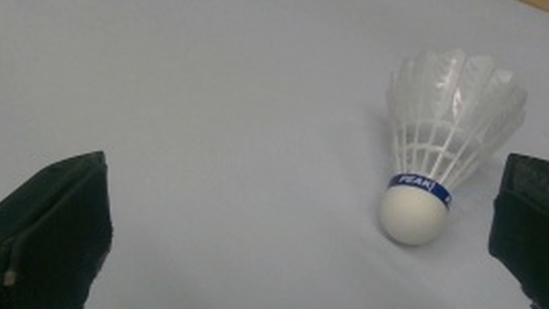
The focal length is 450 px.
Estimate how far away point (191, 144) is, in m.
0.222
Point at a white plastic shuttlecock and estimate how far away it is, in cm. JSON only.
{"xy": [456, 98], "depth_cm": 18.7}
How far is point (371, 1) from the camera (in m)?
0.367
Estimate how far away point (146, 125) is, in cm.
22.9
